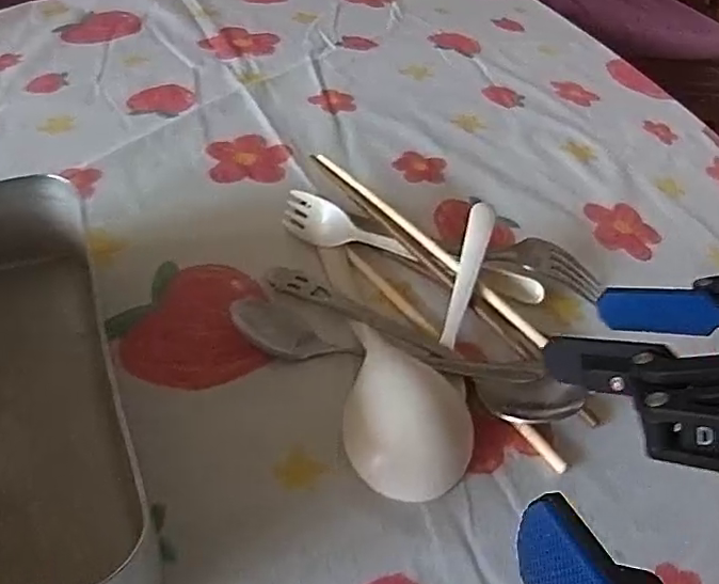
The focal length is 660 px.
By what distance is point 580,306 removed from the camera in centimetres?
34.6

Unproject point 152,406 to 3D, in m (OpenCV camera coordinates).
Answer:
(-0.088, 0.049, 0.268)

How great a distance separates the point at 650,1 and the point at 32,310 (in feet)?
4.053

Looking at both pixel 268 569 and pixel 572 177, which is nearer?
pixel 268 569

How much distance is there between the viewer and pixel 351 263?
34.6cm

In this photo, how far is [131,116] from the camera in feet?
1.399

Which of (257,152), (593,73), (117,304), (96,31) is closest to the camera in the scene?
(117,304)

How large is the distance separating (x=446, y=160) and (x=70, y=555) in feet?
1.070

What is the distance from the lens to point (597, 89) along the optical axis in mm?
551

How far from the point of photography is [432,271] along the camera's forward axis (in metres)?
0.346

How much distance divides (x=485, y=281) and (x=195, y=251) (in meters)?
0.154

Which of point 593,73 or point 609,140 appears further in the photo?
point 593,73

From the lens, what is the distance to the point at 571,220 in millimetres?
401

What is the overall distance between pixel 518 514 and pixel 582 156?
0.964 feet

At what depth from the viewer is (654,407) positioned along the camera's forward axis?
176 millimetres

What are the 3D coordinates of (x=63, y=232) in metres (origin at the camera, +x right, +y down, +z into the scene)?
(-0.147, -0.031, 0.305)

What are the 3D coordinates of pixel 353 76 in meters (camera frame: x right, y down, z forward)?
(-0.001, -0.170, 0.500)

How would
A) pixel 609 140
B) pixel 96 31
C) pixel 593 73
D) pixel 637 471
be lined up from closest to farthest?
pixel 637 471 → pixel 609 140 → pixel 96 31 → pixel 593 73

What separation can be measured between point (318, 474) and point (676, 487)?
0.168 metres

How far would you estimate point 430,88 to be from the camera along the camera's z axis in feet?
1.636

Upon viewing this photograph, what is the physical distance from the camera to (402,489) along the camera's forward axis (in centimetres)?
25.2

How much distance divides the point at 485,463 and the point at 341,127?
0.853 ft

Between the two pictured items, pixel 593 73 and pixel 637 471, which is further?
pixel 593 73
